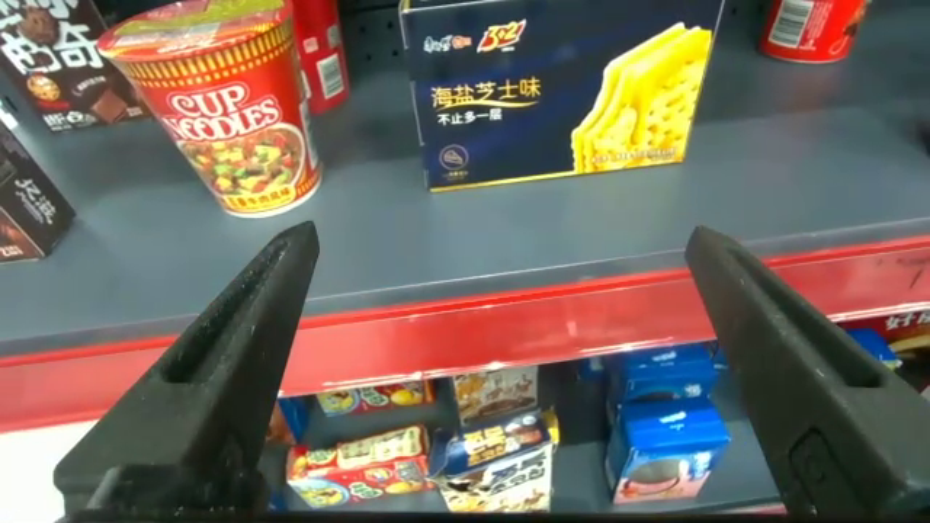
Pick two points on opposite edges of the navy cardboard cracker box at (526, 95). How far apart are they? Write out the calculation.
Real span ≈ 16.2 cm
Opposite edges: (413, 95), (699, 95)
Apparent span = 699 − 413 = 286 px
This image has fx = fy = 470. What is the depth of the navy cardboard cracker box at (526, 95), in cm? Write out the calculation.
Distance = focal length × real span / apparent span = 470 × 16.2 / 286 = 26.6 cm
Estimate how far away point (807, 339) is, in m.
0.088
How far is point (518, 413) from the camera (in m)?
0.497
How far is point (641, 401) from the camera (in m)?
0.528
